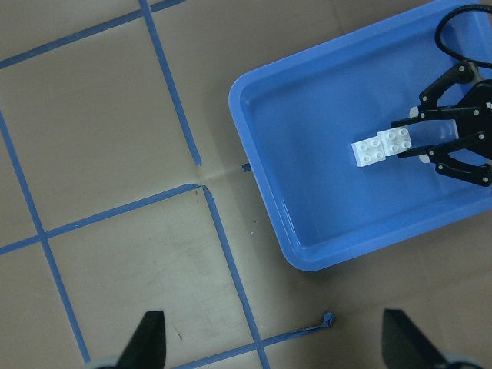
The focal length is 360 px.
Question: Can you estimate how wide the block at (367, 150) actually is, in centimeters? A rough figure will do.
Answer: 4cm

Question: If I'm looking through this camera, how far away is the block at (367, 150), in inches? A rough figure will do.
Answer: 18in

